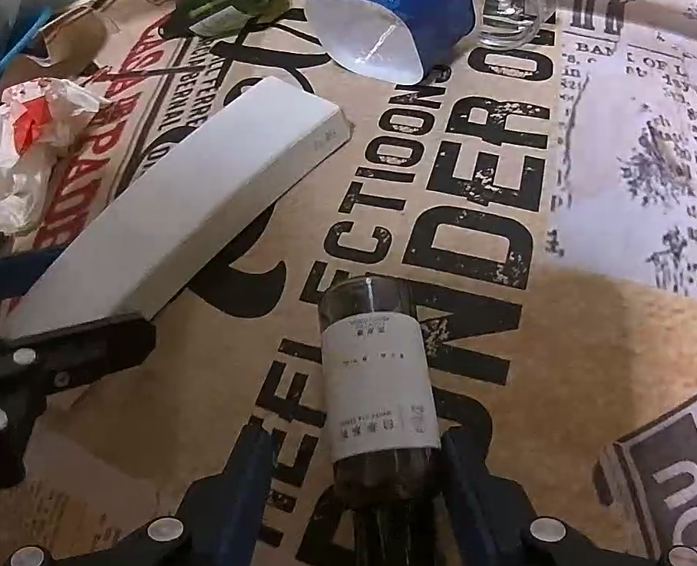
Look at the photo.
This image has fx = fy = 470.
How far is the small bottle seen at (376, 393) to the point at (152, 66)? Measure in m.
0.251m

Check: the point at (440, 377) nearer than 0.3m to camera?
Yes

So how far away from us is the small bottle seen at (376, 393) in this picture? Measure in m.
0.104m

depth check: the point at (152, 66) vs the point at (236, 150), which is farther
The point at (152, 66)

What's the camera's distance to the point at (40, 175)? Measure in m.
0.202m

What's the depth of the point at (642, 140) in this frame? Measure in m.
0.157m

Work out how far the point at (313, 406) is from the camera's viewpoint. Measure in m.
0.130m

